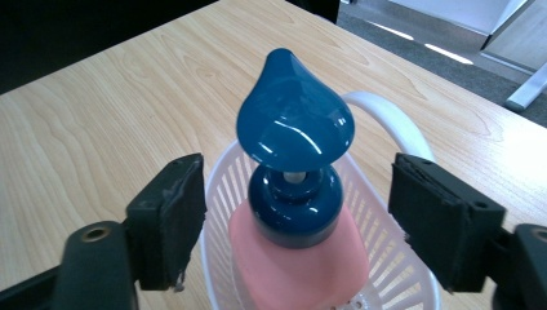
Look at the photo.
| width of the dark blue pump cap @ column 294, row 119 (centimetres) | 2.7 |
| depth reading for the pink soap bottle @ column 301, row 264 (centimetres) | 12.0 |
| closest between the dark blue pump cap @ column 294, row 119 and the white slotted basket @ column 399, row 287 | dark blue pump cap |
